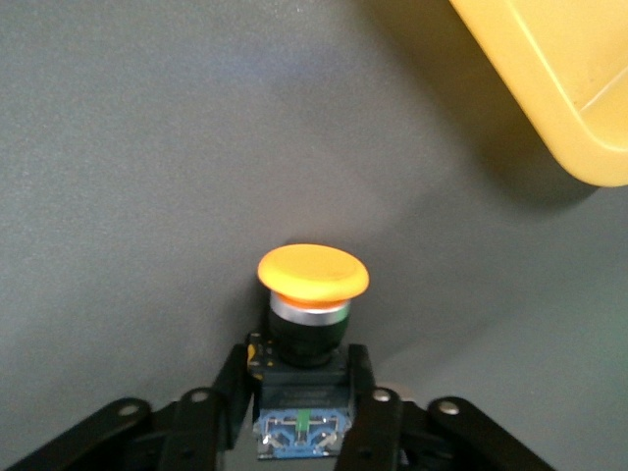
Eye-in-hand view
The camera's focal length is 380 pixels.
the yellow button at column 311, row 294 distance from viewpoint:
0.121m
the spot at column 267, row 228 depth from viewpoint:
0.148m
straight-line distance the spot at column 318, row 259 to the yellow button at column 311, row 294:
0.019m
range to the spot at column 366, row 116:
0.143m
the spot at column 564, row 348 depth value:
0.191m
